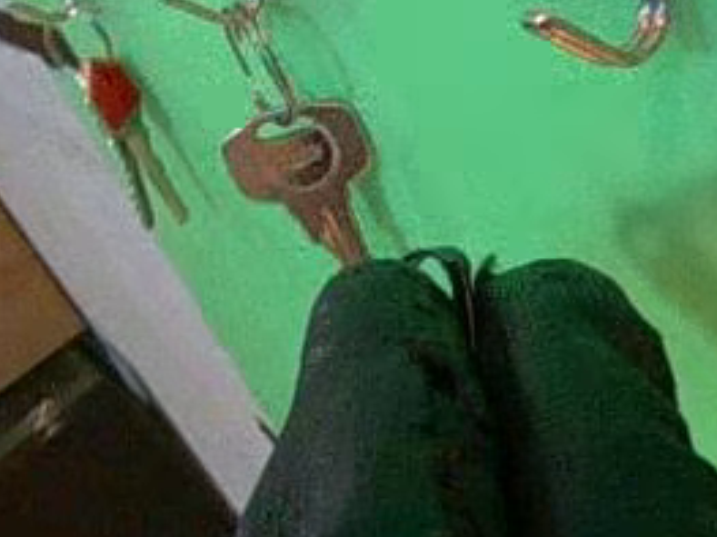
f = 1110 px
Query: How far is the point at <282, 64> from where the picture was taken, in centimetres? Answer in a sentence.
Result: In this image, the depth of the point at <282, 64> is roughly 20.4 cm.
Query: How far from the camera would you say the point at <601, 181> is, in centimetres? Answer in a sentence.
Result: The camera sees the point at <601, 181> at a depth of 14.1 cm.
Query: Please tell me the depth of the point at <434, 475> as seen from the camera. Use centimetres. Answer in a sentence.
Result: The depth of the point at <434, 475> is 6.8 cm.
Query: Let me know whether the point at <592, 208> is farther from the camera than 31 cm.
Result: No
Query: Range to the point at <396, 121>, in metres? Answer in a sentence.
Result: The depth of the point at <396, 121> is 0.182 m.
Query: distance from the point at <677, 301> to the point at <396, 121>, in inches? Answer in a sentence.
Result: The distance from the point at <677, 301> to the point at <396, 121> is 2.3 in.
